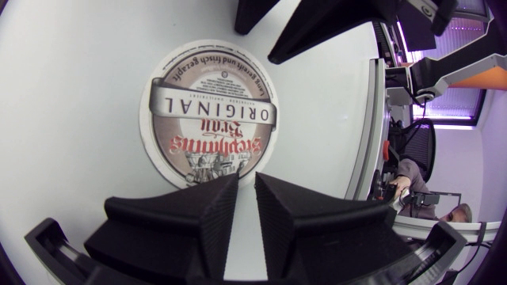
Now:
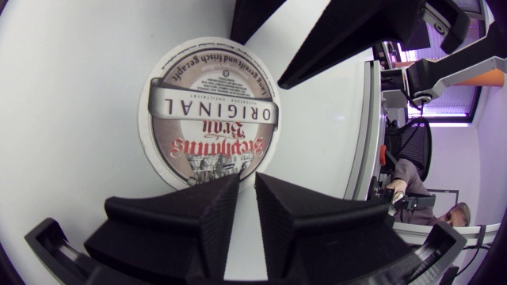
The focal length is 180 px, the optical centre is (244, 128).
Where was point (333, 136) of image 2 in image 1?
[337, 131]
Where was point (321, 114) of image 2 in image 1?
[325, 108]
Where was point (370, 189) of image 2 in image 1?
[372, 184]
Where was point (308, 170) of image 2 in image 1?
[312, 161]
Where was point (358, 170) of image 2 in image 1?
[361, 166]
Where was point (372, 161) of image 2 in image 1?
[375, 157]
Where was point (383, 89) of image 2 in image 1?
[387, 86]
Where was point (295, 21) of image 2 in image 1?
hidden
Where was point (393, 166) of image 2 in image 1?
[396, 163]
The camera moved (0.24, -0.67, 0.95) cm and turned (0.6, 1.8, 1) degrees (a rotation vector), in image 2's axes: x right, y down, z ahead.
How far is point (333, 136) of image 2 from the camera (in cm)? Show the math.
Same point in image 1: (337, 131)
Lens distortion: too large to triangulate
Estimated depth: about 20.8 cm
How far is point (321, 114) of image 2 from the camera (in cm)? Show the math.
Same point in image 1: (325, 108)
Lens distortion: too large to triangulate
Estimated depth: about 18.9 cm
